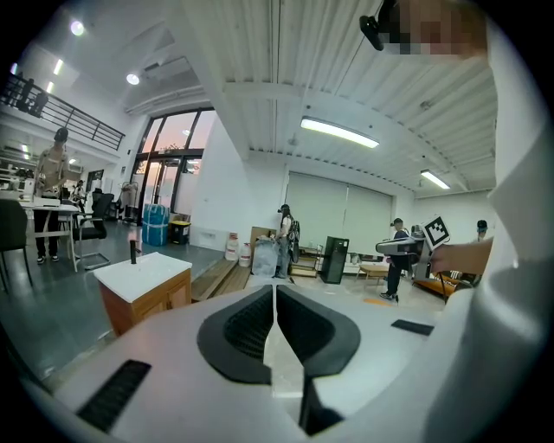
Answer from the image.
| the spot at (376, 260) depth estimate | 3.56 metres. |
| estimated depth of the spot at (261, 162) | 3.20 metres. |
| the spot at (195, 271)/the spot at (305, 269) farther from lens | The spot at (305, 269). |
| the spot at (318, 169) depth value | 3.23 metres. |
| depth at the spot at (240, 239) | 3.20 metres. |
| Euclidean distance the spot at (318, 169) to the spot at (376, 260) | 3.49 metres. |
| estimated depth of the spot at (339, 127) | 1.40 metres. |
